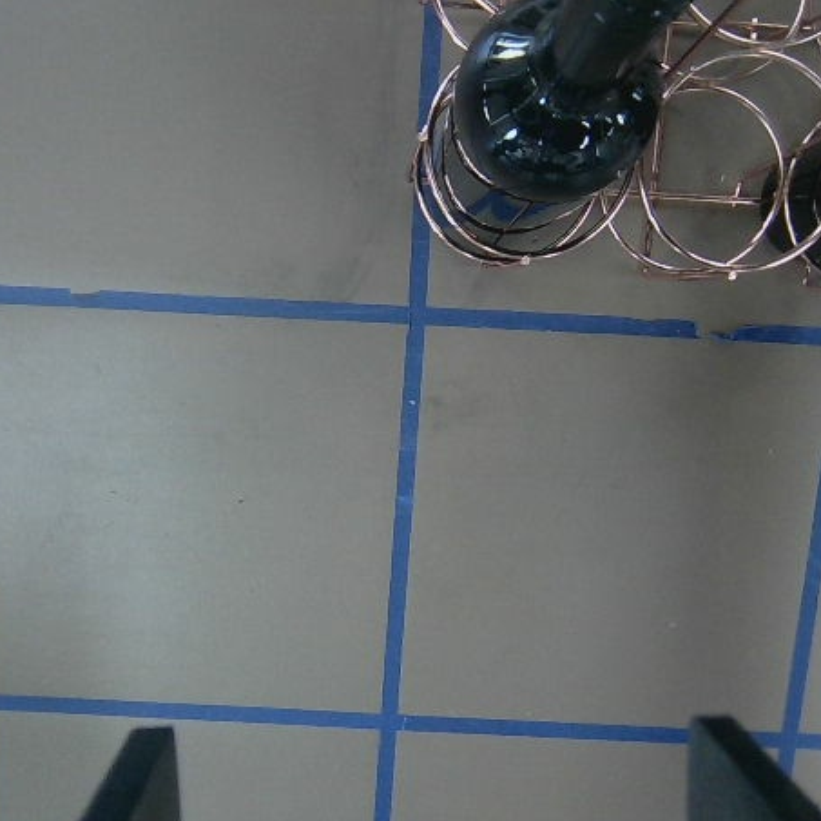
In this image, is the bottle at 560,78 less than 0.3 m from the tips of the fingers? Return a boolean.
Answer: True
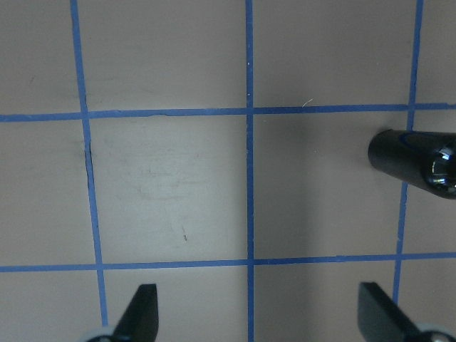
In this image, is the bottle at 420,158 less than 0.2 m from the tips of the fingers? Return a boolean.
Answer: False
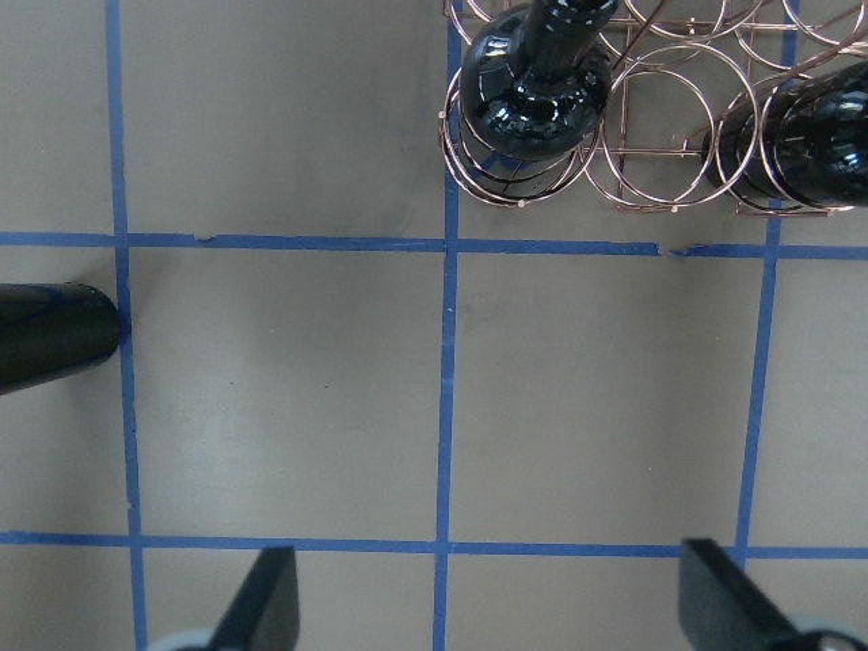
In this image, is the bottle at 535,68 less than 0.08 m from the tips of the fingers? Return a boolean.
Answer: False
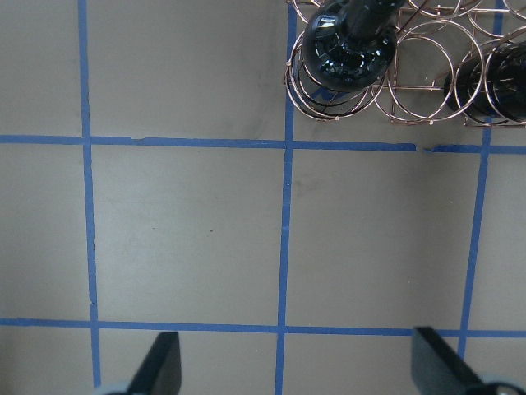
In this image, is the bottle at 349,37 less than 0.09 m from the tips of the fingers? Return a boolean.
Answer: False
